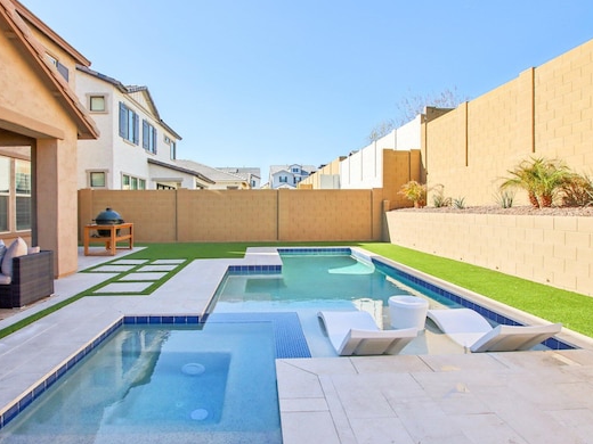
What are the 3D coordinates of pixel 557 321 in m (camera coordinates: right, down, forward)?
(3.01, 1.16, 4.57)

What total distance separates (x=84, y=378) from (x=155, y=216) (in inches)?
418

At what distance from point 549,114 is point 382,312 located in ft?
19.9

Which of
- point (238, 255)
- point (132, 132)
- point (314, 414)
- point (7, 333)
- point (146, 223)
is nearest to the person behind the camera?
point (314, 414)

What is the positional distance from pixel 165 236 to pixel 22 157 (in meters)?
5.13

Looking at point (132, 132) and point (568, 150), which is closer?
point (568, 150)

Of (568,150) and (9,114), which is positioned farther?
(568,150)

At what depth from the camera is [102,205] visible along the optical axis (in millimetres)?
12989

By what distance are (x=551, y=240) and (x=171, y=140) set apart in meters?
22.7

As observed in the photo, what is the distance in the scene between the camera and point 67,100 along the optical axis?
6.60 meters

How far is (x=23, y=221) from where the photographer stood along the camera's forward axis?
31.8ft

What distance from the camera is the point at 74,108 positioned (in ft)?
22.4

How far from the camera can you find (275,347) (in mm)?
4044

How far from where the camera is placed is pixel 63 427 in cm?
265

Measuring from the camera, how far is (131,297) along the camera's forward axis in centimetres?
551

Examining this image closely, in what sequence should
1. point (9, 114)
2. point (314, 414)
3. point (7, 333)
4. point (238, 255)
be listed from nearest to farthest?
point (314, 414), point (7, 333), point (9, 114), point (238, 255)

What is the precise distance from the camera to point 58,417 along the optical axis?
2.76 m

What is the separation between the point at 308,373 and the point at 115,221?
29.2 ft

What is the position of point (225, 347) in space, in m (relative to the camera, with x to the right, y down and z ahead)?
(-0.79, 1.38, 4.15)

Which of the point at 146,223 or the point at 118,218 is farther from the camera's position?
the point at 146,223

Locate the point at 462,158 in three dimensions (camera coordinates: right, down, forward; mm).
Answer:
(4995, -1918, 11693)

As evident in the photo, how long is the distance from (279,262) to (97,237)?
5390mm

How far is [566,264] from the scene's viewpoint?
6.38 meters
